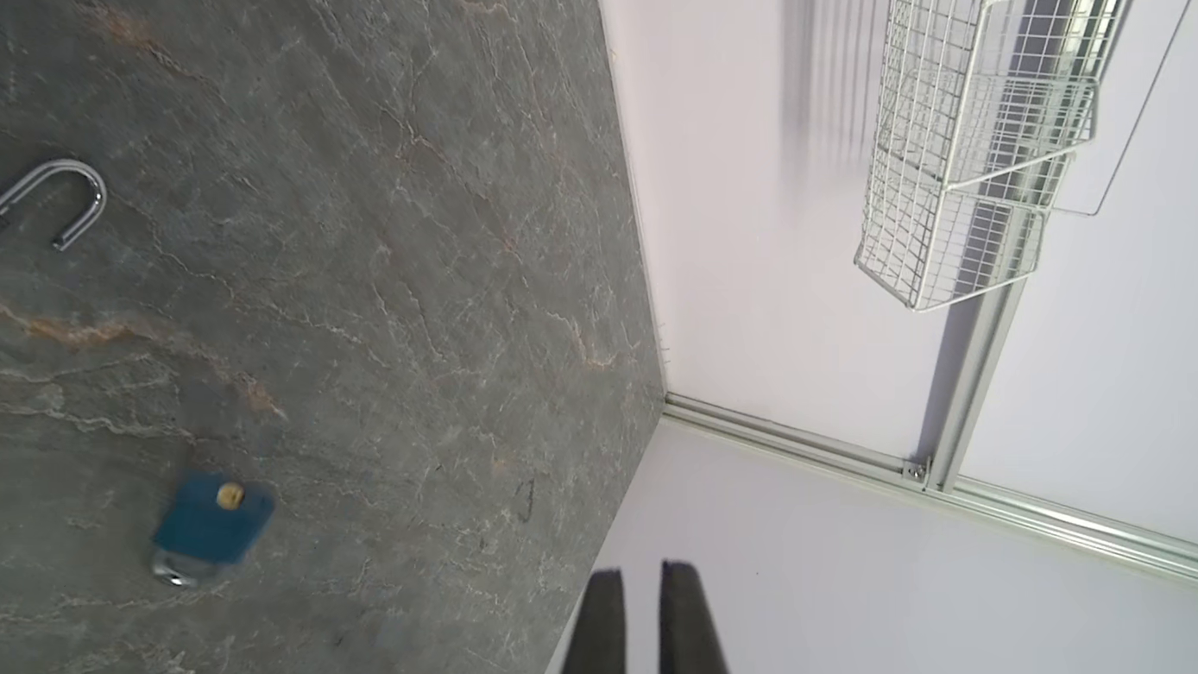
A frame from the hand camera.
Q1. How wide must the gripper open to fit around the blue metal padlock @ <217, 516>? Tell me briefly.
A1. Probably around 41 mm.

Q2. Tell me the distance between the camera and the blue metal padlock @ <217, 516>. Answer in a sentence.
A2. The blue metal padlock @ <217, 516> sits about 290 mm away.

